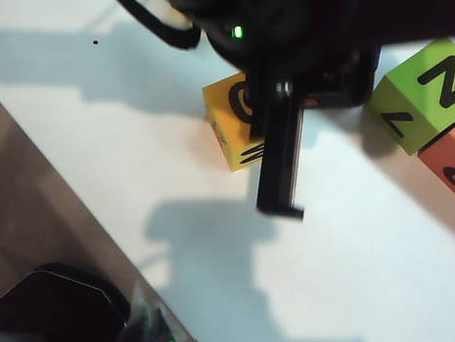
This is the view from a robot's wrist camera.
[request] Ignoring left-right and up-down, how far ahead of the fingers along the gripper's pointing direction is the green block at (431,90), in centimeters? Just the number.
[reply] 19.9
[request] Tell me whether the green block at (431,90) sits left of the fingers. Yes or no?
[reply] no
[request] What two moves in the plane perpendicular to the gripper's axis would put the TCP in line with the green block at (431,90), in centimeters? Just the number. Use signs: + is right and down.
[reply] [15.5, 3.6]
